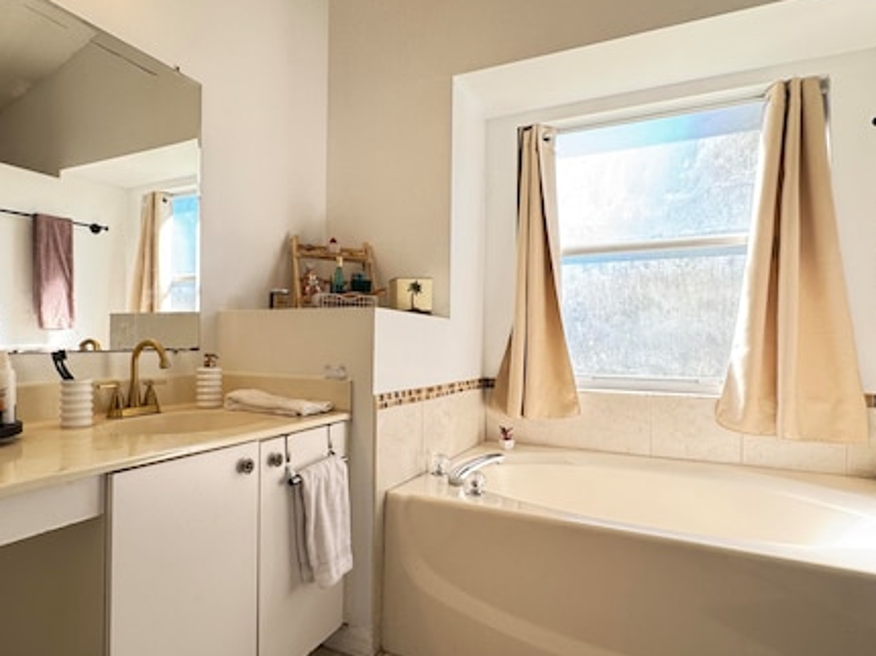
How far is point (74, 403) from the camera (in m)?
1.404
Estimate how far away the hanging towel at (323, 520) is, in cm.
150.2
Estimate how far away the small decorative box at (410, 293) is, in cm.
219.1
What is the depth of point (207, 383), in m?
1.811
